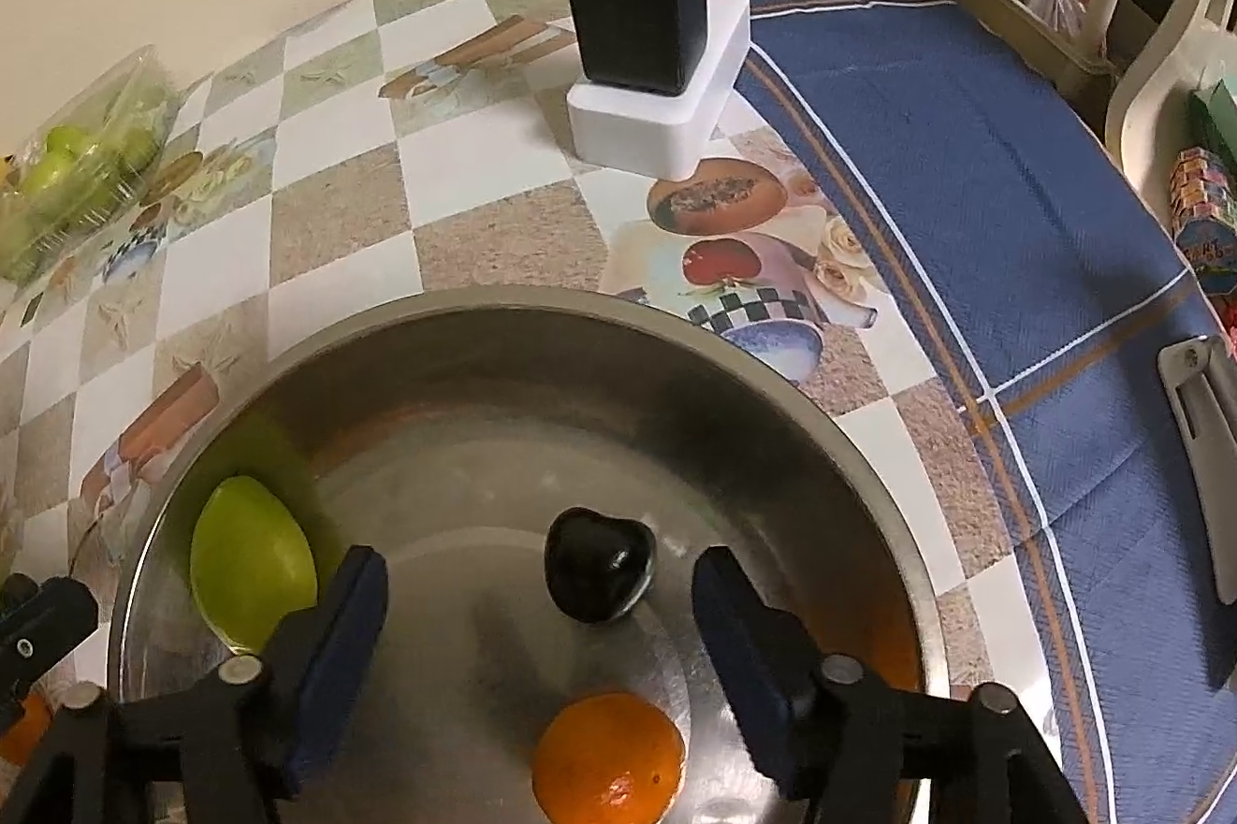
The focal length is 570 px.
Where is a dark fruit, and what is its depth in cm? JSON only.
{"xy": [597, 561], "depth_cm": 13.2}
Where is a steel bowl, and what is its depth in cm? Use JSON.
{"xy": [431, 430], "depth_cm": 17.2}
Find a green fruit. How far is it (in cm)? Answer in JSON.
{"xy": [249, 549], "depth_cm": 14.0}
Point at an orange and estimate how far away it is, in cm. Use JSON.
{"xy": [608, 764], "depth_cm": 10.4}
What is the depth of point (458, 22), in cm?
26.7
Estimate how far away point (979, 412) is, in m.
0.142
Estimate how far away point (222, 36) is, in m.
0.307
